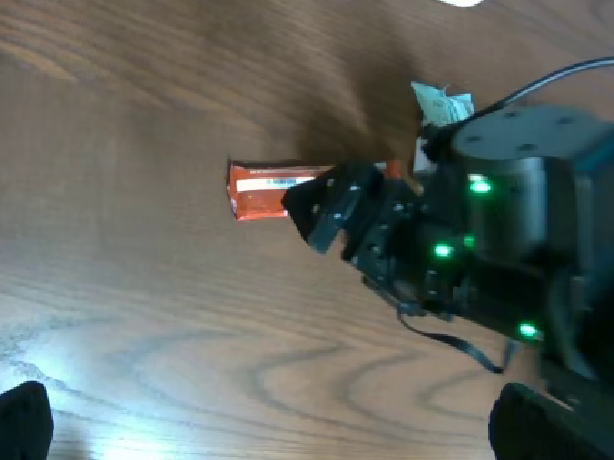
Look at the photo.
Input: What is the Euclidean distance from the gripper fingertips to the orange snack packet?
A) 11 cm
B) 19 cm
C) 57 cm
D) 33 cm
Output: D)
